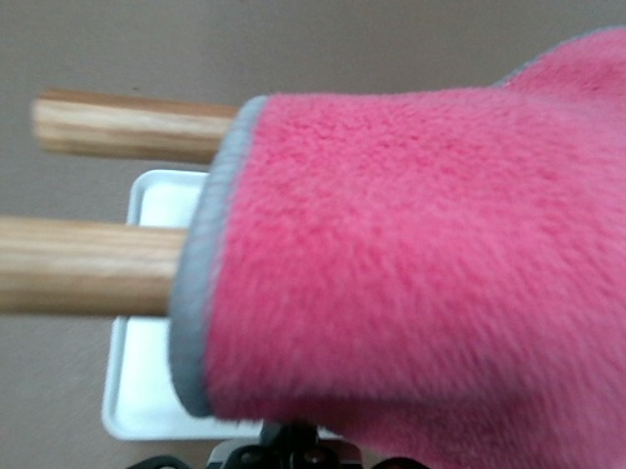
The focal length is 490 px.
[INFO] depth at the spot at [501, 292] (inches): 2.9
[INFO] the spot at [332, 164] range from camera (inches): 3.3
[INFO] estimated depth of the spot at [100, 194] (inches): 8.1
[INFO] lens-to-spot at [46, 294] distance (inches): 2.7
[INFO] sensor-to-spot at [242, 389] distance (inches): 2.9
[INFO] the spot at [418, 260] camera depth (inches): 2.9
